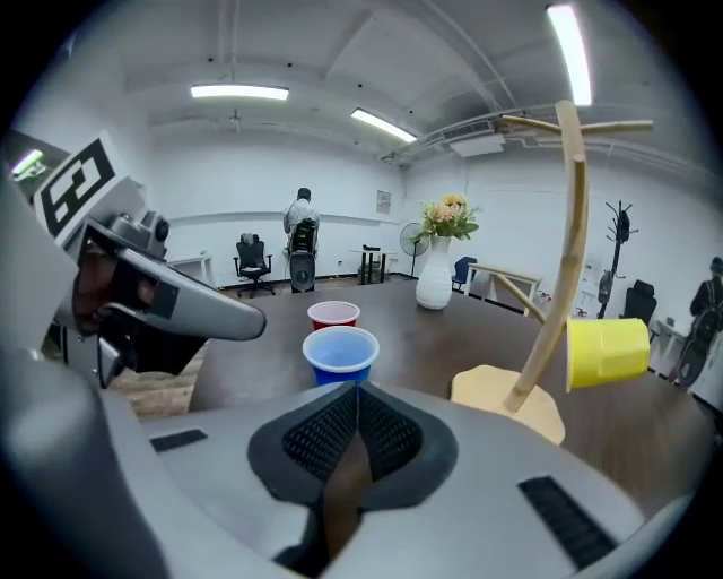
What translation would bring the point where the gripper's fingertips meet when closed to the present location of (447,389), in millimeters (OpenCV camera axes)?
(119, 67, 85)

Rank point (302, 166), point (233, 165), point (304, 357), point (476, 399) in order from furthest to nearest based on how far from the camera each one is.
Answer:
point (302, 166) → point (233, 165) → point (304, 357) → point (476, 399)

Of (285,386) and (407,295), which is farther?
(407,295)

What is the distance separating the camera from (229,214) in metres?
2.402

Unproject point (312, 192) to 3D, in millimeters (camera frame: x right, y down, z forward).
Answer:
(-954, -2035, 2975)

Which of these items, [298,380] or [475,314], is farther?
[475,314]

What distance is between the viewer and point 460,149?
2204 millimetres

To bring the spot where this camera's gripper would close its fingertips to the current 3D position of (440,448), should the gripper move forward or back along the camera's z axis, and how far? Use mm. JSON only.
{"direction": "back", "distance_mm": 51}

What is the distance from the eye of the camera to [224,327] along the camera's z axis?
0.301ft

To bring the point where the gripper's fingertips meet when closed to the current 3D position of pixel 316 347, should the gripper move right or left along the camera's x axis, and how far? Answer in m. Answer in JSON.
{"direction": "left", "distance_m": 0.039}

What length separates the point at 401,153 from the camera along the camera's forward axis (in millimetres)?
2985

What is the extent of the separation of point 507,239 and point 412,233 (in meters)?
2.023

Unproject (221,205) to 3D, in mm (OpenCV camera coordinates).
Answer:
(-2412, -1588, 2265)

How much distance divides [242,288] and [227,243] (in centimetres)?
87.1

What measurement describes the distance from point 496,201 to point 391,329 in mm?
3491

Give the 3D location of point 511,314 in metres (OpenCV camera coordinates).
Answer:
(0.471, 0.057, 0.433)

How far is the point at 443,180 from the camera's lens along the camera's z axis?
3.055 meters

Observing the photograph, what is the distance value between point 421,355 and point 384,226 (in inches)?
167.69

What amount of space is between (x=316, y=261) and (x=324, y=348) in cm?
356.6

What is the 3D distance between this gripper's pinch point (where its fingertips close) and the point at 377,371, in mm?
135

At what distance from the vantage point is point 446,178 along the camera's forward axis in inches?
117.31

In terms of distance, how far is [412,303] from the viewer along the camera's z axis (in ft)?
1.640

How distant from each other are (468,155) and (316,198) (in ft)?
9.905

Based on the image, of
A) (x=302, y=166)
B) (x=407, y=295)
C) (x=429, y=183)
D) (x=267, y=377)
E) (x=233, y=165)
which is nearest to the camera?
(x=267, y=377)

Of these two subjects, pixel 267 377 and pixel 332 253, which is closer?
pixel 267 377

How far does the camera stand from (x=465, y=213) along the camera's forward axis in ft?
1.159

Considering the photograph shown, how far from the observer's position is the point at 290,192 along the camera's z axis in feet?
9.140
